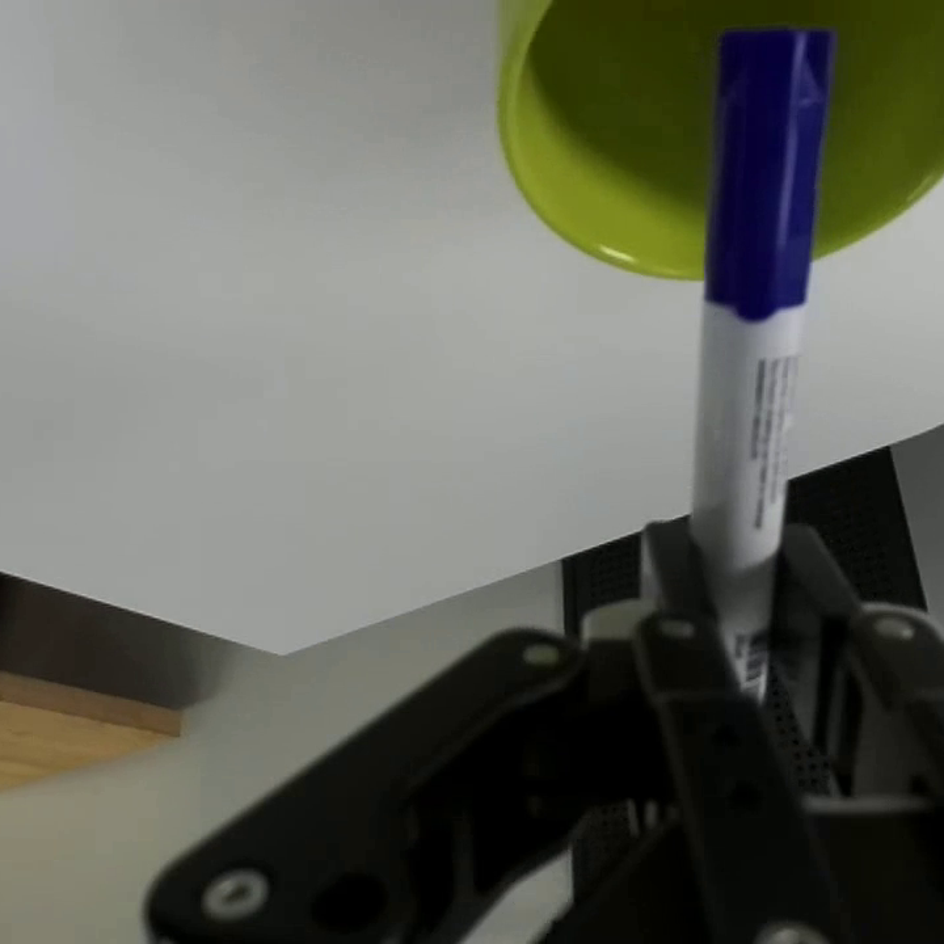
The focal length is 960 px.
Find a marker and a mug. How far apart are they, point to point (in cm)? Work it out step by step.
Marker: pixel (775, 60), depth ≈ 11.9 cm
Mug: pixel (606, 60), depth ≈ 21.6 cm
Difference across the image ≈ 4.5 cm
Depth difference = 21.6 - 11.9 = 9.7 cm
Total distance = √(difference across the image² + depth difference²) = √(4.5² + 9.7²) = 10.7 cm
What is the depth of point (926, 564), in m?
0.754
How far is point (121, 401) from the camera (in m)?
0.403
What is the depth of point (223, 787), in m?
1.083
